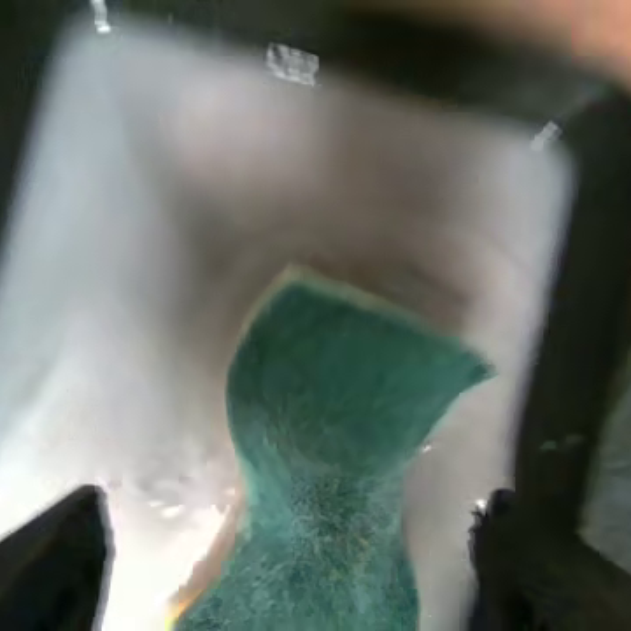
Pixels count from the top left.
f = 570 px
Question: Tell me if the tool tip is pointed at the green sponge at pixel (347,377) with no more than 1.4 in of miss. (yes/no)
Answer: Yes

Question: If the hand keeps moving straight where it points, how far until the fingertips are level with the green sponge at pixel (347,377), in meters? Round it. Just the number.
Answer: 0.06

